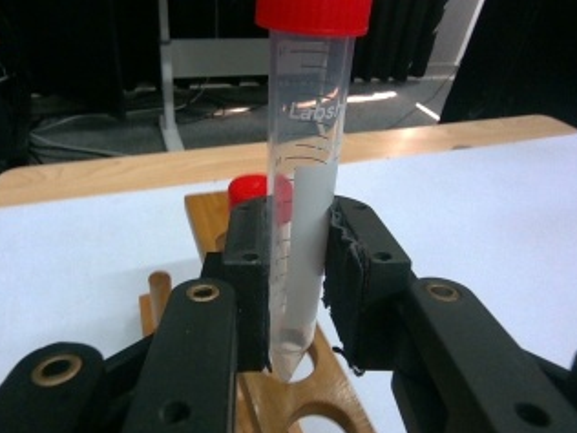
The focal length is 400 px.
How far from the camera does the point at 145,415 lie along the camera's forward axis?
0.045 meters

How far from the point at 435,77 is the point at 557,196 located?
2537 mm

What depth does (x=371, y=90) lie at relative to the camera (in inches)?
94.04

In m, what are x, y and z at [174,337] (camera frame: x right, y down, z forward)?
(-0.017, 0.018, 0.058)

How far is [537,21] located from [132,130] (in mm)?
1524

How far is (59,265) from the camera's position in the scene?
0.266 meters

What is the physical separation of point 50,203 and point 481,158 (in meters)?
0.459

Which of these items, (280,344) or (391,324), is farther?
(280,344)

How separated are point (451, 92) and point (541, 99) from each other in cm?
33.0

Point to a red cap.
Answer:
(314, 13)

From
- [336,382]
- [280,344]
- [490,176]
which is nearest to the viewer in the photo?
[280,344]

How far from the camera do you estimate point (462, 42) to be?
2.624 m

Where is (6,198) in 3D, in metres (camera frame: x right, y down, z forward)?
(-0.259, -0.017, 0.345)

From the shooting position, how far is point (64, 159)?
4.798 ft

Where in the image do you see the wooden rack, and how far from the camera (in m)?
[289, 399], 0.129 m

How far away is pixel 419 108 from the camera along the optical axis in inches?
88.57

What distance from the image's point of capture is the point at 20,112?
1465 millimetres

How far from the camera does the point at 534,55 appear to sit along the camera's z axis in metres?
1.283

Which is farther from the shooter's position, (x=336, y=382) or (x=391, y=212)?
(x=391, y=212)
